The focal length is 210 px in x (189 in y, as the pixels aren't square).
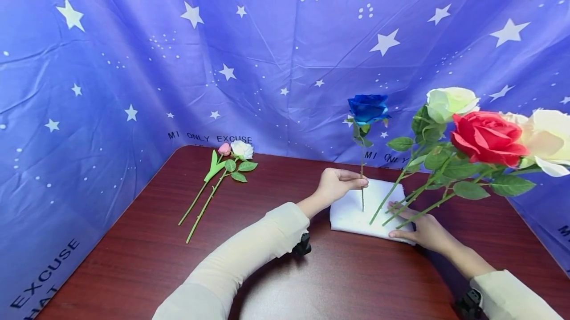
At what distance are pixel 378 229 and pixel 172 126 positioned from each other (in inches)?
25.92

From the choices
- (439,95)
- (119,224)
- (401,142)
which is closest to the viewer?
(439,95)

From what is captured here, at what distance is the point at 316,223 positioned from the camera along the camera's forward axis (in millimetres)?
504

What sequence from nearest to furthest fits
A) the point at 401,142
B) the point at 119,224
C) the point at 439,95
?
the point at 439,95 → the point at 401,142 → the point at 119,224

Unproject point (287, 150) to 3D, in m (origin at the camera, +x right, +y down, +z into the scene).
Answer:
(0.017, -0.036, 0.676)

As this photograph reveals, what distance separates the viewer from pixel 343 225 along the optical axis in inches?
19.34

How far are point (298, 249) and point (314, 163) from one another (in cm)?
36.6

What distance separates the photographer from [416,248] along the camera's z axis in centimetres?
46.8

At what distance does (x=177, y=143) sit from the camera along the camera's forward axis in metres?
0.695

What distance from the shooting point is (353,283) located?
415 mm

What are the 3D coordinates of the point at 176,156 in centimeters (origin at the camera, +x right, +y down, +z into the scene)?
(-34.5, -1.4, 67.7)

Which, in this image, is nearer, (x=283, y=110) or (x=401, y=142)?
(x=401, y=142)

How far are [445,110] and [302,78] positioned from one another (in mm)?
277

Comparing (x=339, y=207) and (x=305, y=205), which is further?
(x=339, y=207)

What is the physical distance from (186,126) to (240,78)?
258mm

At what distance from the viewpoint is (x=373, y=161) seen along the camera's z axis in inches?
25.52

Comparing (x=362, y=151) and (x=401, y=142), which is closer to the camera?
(x=401, y=142)

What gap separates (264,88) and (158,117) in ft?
1.084

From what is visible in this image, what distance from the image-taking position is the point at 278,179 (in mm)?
606

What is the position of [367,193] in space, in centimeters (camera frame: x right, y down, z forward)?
(22.6, 9.9, 55.3)

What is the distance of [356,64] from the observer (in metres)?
0.427

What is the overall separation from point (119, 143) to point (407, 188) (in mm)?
732

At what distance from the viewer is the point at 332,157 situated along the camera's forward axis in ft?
2.169
